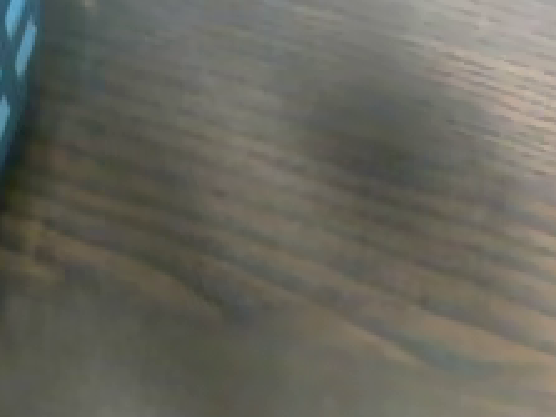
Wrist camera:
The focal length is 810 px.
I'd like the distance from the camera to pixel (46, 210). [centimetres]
30.9
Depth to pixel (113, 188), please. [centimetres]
31.4
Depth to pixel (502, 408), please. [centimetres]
28.9
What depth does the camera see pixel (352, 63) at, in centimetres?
34.5
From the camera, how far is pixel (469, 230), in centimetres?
31.8
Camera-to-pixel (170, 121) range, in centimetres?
32.8
